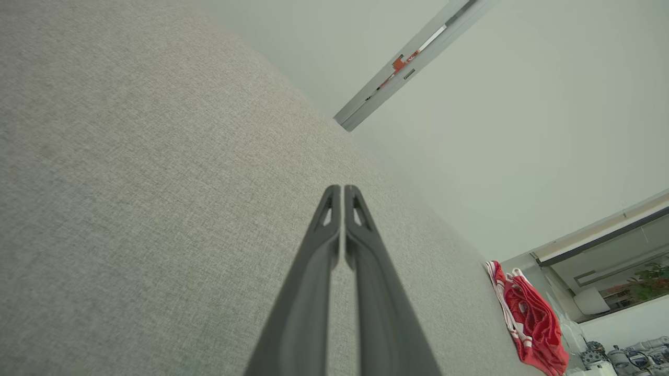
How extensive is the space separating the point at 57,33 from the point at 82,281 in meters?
0.200

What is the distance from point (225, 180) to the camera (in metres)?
0.214

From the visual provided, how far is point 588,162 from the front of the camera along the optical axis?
806 mm

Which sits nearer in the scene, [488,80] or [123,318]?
[123,318]

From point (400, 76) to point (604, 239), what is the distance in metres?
4.727

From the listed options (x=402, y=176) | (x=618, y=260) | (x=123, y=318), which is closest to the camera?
(x=123, y=318)

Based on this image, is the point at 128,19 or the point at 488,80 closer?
the point at 128,19

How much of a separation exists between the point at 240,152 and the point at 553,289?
4.778m

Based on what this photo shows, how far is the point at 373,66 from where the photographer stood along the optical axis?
69.8 centimetres

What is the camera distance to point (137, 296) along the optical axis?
13.9cm

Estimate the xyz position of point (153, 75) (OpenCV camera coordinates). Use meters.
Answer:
(-0.165, -0.095, 0.227)

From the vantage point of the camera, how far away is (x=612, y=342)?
7.923 ft

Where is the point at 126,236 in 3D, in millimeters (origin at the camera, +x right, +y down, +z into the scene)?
(-125, 34, 149)

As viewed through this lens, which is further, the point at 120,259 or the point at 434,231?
the point at 434,231

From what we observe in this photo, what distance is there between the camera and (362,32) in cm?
64.9

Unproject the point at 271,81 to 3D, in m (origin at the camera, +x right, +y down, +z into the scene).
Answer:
(-0.092, -0.145, 0.373)

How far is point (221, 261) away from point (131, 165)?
9.1 centimetres

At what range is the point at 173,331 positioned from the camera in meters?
0.142

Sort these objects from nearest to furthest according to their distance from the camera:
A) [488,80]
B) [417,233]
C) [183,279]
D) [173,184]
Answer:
[183,279], [173,184], [417,233], [488,80]

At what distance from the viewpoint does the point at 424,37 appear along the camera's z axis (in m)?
0.642

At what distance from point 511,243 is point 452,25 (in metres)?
0.921

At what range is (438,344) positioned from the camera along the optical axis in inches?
11.30

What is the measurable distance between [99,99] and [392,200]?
14.45 inches
